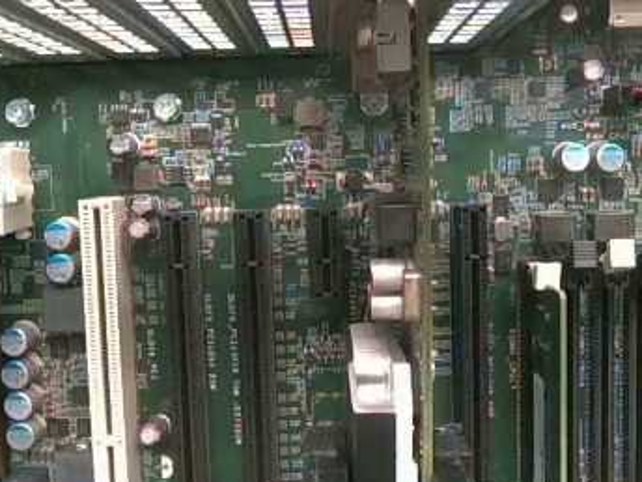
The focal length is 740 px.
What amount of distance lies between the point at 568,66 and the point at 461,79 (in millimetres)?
31

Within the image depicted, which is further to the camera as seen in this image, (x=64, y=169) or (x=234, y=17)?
(x=64, y=169)

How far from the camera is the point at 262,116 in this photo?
8.19 inches

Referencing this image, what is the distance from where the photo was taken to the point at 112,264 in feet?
0.662

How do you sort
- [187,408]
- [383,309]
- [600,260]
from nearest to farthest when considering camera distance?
[383,309], [600,260], [187,408]

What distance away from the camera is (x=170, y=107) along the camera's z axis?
208 millimetres

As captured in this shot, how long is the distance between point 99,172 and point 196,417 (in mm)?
75

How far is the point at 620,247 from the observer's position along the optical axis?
19.2cm

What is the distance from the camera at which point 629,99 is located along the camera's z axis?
0.199 m

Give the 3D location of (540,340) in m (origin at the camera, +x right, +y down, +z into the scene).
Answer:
(0.061, 0.028, 0.203)

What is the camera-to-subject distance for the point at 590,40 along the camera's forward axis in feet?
0.665

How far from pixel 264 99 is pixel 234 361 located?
7.5 cm

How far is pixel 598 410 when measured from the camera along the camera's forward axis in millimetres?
213

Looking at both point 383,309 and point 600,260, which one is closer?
point 383,309

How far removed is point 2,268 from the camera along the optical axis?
213mm

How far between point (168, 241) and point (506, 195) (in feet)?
0.318

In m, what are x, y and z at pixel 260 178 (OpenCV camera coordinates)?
(-0.017, -0.018, 0.210)

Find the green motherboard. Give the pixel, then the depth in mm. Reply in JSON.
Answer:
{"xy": [251, 152], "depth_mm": 209}
